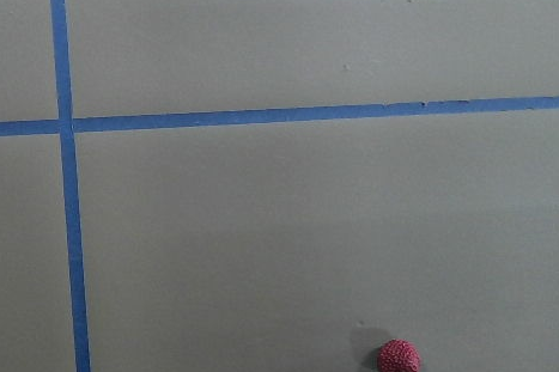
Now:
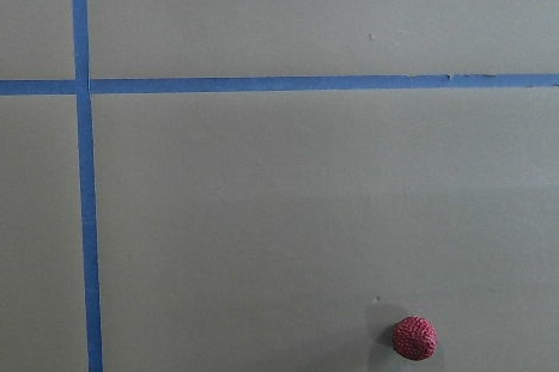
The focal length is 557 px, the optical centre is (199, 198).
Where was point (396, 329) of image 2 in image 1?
[380, 353]
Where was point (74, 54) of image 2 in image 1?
[57, 94]
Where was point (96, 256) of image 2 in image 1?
[83, 290]
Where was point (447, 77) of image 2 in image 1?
[421, 104]
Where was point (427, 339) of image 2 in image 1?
[410, 362]
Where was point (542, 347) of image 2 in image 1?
[526, 365]
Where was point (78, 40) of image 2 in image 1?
[60, 80]
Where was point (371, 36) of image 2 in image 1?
[346, 67]
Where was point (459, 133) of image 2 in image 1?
[435, 158]
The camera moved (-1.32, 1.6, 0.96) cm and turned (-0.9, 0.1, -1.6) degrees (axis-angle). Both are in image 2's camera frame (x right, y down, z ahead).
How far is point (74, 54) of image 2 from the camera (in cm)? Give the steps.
Same point in image 1: (57, 94)
Lens distortion: small
Without the rotation = (57, 94) rotated by (0.9, -0.1, 1.6) degrees = (59, 81)
Disparity in y = 81 − 54 = 27 px
Pixels from centre = 81 − 198 = -117 px
Depth = (focal length × move down − pixels from centre × move ahead) / disparity = (557 × 1.6 − (-117) × 0.96) / 27 = (891.2 − (-112.32)) / 27 = 1003.52 / 27 = 37.2 cm
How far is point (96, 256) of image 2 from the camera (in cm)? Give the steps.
Same point in image 1: (83, 290)
Lens distortion: small
Without the rotation = (83, 290) rotated by (0.9, -0.1, 1.6) degrees = (80, 278)
Disparity in y = 278 − 256 = 22 px
Pixels from centre = 278 − 198 = 80 px
Depth = (focal length × move down − pixels from centre × move ahead) / disparity = (557 × 1.6 − 80 × 0.96) / 22 = (891.2 − 76.8) / 22 = 814.4 / 22 = 37.0 cm
